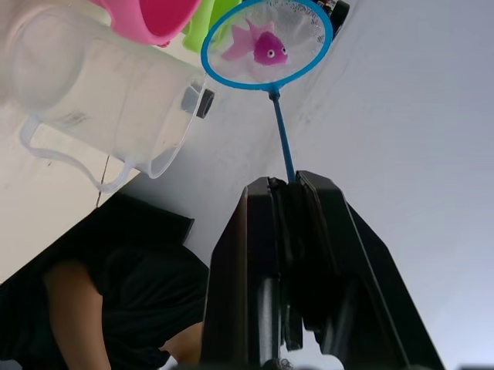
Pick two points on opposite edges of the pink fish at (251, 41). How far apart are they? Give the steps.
Real size ≈ 3.1 cm
Endpoints: (232, 38), (283, 46)
Size in the image = √((283 − 232)² + (46 − 38)²) = 52 px
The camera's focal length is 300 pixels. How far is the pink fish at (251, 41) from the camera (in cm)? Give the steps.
Distance from the camera = focal length × real size / size in the image = 300 × 3.1 / 52 = 17.9 cm
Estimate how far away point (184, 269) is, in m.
0.85
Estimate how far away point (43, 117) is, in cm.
21.2
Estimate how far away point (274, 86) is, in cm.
20.0
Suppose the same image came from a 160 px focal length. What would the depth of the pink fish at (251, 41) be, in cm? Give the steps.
Distance from the camera = focal length × real size / size in the image = 160 × 3.1 / 52 = 9.5 cm
